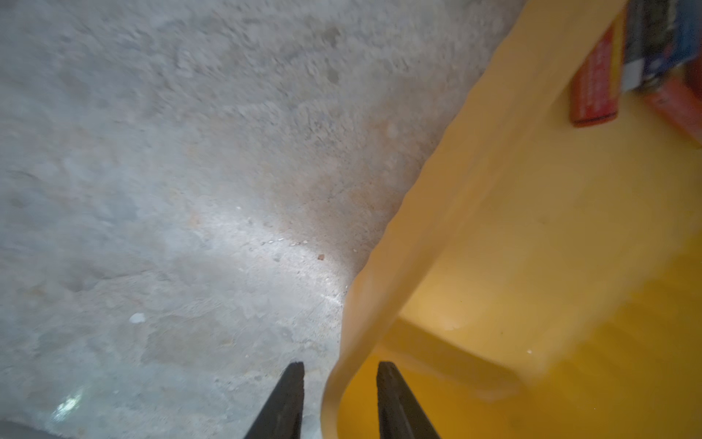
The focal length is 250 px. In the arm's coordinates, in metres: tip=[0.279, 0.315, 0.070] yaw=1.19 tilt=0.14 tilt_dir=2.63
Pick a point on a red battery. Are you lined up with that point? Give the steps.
Red battery: at (596, 86)
Going straight down, the gripper lands at: (341, 373)
Error right in the picture: about 0.103 m
Error up in the picture: about 0.100 m
Picture right, in the arm's axes = (cos(yaw), sin(yaw)) = (cos(1.19), sin(1.19)) = (0.372, 0.928)
Picture up, in the arm's axes = (-sin(yaw), cos(yaw)) = (-0.928, 0.372)
Move = error right * picture right + error up * picture up = 0.103 * (0.372, 0.928) + 0.100 * (-0.928, 0.372) = (-0.054, 0.133) m
New position = tip + move = (0.279, 0.315) + (-0.054, 0.133) = (0.225, 0.448) m
Length of the move = sqrt((-0.054)^2 + 0.133^2) = 0.144 m
Lined up (within 0.02 m)? 0.144 >= 0.02, so no
